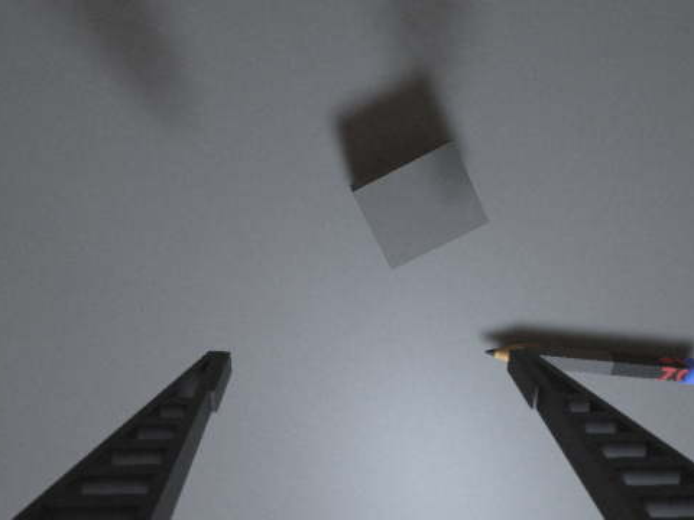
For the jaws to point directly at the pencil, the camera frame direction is down.
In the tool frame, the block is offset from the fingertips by 2.0 centimeters to the right, 3.5 centimeters up and 4.6 centimeters forward.
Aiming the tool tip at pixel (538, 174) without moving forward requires 7.0 centimeters to the right and 4.0 centimeters up.
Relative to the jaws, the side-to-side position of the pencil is 10.6 centimeters to the right.
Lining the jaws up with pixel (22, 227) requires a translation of 13.1 centimeters to the left and 2.1 centimeters up.
